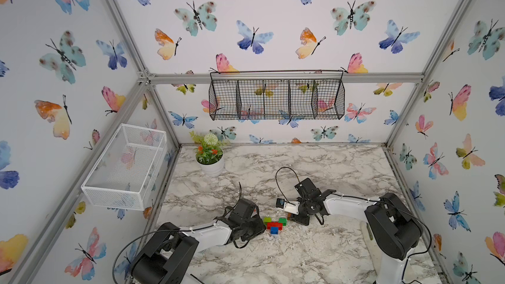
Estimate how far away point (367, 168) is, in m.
1.139
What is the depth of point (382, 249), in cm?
53.9
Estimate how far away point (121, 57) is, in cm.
83.5
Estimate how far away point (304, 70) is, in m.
0.945
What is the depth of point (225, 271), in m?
0.825
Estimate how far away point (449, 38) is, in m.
0.820
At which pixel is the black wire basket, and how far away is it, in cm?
(280, 94), 99.0 cm
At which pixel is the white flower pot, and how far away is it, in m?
(212, 169), 1.046 m
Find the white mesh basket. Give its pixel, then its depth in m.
(128, 168), 0.884 m
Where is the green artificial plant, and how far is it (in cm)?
(209, 150), 98.8 cm
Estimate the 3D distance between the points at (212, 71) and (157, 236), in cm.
73.1
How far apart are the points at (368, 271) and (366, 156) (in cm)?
58.8
